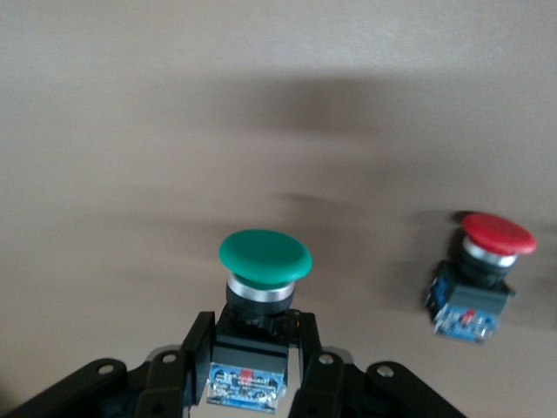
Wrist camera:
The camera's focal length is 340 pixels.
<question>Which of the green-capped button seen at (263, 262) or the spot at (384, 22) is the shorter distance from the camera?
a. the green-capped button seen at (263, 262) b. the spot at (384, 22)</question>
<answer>a. the green-capped button seen at (263, 262)</answer>
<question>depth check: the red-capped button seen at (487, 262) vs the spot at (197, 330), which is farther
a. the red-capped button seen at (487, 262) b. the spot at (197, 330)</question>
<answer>a. the red-capped button seen at (487, 262)</answer>
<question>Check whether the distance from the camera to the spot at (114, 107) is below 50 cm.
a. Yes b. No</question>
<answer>a. Yes</answer>
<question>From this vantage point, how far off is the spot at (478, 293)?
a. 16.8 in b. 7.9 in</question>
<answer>b. 7.9 in</answer>
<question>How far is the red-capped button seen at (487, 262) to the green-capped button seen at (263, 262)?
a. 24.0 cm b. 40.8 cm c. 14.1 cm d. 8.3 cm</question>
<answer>c. 14.1 cm</answer>
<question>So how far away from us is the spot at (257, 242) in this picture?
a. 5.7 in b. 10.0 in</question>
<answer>a. 5.7 in</answer>
